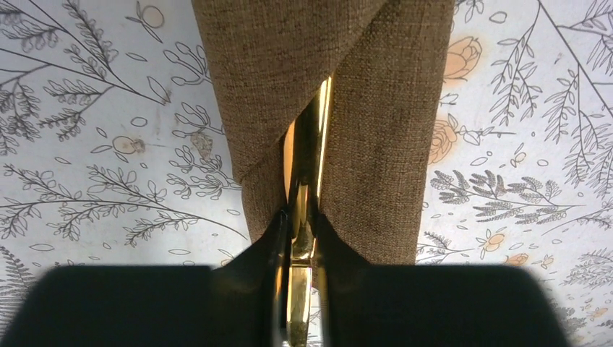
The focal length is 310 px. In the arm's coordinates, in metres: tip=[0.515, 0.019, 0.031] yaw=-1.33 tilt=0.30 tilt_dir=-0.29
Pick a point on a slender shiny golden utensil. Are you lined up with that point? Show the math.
Slender shiny golden utensil: at (305, 166)
Going straight down, the gripper lands at: (299, 197)
Gap right in the picture ≈ 0.000 m
Gap up in the picture ≈ 0.036 m
Picture right, in the arm's axes = (cos(yaw), sin(yaw)) = (cos(-1.33), sin(-1.33)) = (0.238, -0.971)
Picture up, in the arm's axes = (-sin(yaw), cos(yaw)) = (0.971, 0.238)
Move = gap right × picture right + gap up × picture up = 0.000 × (0.238, -0.971) + 0.036 × (0.971, 0.238) = (0.035, 0.009) m
New position = tip + move = (0.515, 0.019) + (0.035, 0.009) = (0.550, 0.028) m
Distance to move = √(0.035² + 0.009²) = 0.036 m
Lined up (within 0.02 m)? 0.036 ≥ 0.02, so no
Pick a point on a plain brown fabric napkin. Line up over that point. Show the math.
Plain brown fabric napkin: at (376, 144)
Going straight down, the gripper lands at: (299, 197)
Gap right in the picture ≈ 0.028 m
Gap up in the picture ≈ 0.043 m
Picture right, in the arm's axes = (cos(yaw), sin(yaw)) = (cos(-1.33), sin(-1.33)) = (0.238, -0.971)
Picture up, in the arm's axes = (-sin(yaw), cos(yaw)) = (0.971, 0.238)
Move = gap right × picture right + gap up × picture up = 0.028 × (0.238, -0.971) + 0.043 × (0.971, 0.238) = (0.048, -0.017) m
New position = tip + move = (0.515, 0.019) + (0.048, -0.017) = (0.563, 0.002) m
Distance to move = √(0.048² + (-0.017)²) = 0.051 m
Already lined up (within 0.02 m)? 0.051 ≥ 0.02, so no
